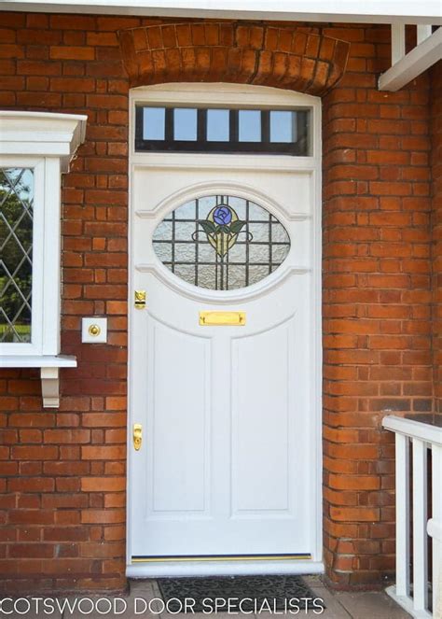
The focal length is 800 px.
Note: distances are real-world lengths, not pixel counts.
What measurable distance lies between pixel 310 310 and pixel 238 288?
46 centimetres

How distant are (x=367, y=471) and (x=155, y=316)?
152cm

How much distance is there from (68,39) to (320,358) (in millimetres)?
2325

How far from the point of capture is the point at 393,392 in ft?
15.0

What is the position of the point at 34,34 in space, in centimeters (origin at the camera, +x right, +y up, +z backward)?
(-104, 153, -443)

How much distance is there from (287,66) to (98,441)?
2.35 m

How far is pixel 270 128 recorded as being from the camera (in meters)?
4.86

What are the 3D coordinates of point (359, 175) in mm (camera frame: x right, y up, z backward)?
(795, 771, -4574)

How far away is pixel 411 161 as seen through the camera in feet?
15.2

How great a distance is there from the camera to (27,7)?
344 cm

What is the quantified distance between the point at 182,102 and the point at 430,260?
1735 millimetres

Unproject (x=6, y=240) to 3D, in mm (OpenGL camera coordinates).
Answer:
(-1099, 355, -4094)

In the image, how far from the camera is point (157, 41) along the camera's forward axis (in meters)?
4.43

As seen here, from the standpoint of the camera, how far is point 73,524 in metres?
4.34

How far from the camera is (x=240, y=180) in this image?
15.8 ft

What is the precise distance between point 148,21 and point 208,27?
0.33m

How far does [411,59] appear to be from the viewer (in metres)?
4.16

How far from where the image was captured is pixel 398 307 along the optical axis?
4582 millimetres
